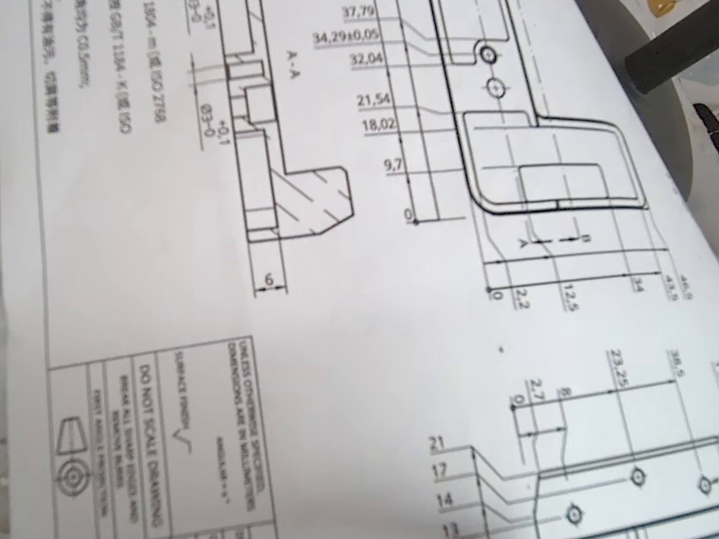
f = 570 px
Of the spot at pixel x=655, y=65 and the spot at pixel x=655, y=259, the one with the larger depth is the spot at pixel x=655, y=65.
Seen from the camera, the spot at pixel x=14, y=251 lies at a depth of 4.1 in.
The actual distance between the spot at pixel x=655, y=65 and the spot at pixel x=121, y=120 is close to 8.2 in.
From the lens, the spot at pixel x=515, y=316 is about 4.8 in away.
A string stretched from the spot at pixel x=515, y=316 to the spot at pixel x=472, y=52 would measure 2.3 in.
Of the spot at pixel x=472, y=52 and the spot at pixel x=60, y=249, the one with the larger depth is the spot at pixel x=472, y=52.
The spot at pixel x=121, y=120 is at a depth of 4.6 in.
